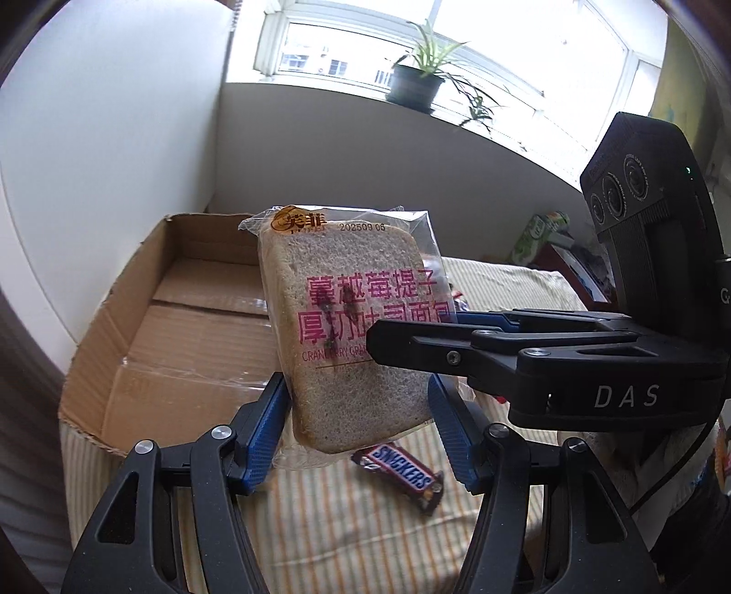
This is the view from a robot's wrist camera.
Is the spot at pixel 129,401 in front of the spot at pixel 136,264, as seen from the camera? Yes.
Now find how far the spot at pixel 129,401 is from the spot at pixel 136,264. About 13.3 cm.
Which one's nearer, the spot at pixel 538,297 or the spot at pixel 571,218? The spot at pixel 538,297.
